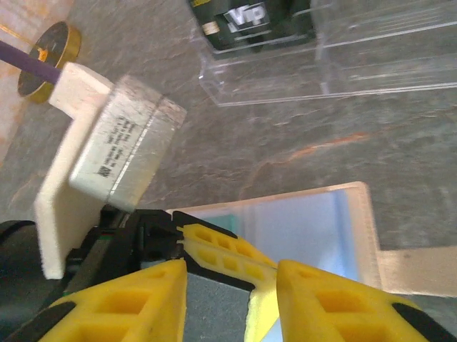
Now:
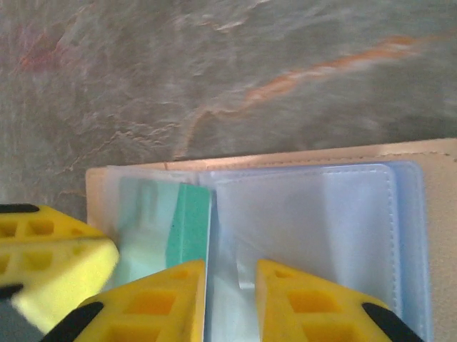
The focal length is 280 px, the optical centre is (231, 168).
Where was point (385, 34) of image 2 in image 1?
[353, 131]
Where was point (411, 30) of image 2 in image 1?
[363, 130]
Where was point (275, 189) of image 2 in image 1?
[305, 198]
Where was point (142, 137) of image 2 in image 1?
[223, 177]
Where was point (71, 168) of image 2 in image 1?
[162, 198]
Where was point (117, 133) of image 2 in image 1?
[204, 175]
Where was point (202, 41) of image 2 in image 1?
[265, 129]
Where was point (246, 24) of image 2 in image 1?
[290, 123]
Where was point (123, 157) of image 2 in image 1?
[207, 189]
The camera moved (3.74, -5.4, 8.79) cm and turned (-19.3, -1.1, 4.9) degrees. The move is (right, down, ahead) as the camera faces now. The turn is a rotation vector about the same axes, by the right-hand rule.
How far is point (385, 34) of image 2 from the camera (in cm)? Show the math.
Match in image 1: (353, 131)
Lens distortion: small
Without the rotation = (353, 131) rotated by (19.3, 1.1, -4.9) degrees = (366, 13)
Shift in y = 13 - 34 = -21 px
Pixels from centre = 13 - 168 = -155 px
Depth = (focal length * move down - pixels from centre * move ahead) / shift = (280 * (-5.4) - (-155) * 8.79) / (-21) = (-1512 - (-1362.45)) / (-21) = -149.55 / (-21) = 7.1 cm
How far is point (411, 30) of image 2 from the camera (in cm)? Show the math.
Match in image 1: (363, 130)
Lens distortion: small
Without the rotation = (363, 130) rotated by (19.3, 1.1, -4.9) degrees = (378, 11)
Shift in x = 378 - 411 = -33 px
Pixels from centre = 378 - 231 = 147 px
Depth = (focal length * move right - pixels from centre * move ahead) / shift = (280 * 3.74 - 147 * 8.79) / (-33) = (1047.2 - 1292.13) / (-33) = -244.93 / (-33) = 7.4 cm
